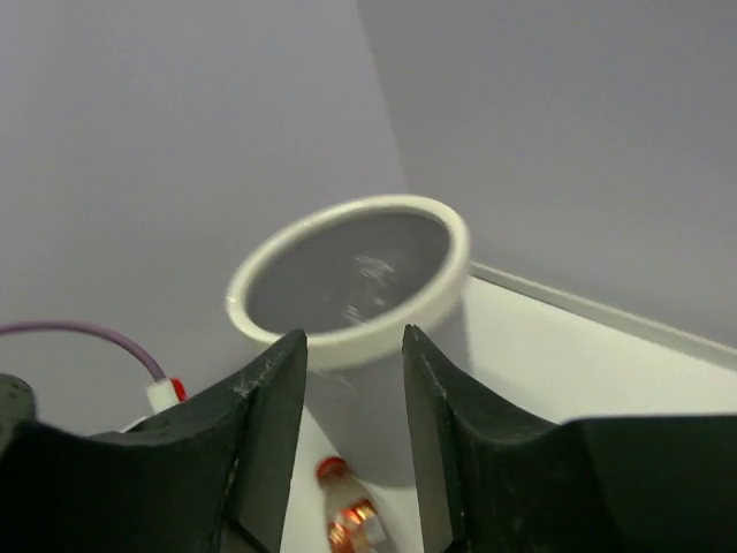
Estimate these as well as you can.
From the lens, the spot at column 221, row 229 is about 70.0 cm away.
Comparing the spot at column 686, row 221 with the bin near column 458, row 258, the nearer to the camera is the bin near column 458, row 258.
When the spot at column 464, row 363 and the spot at column 280, row 27 are compared by distance to the camera, the closer is the spot at column 464, row 363.
Of the two, the spot at column 261, row 309 and the spot at column 401, row 28, the farther is the spot at column 401, row 28.
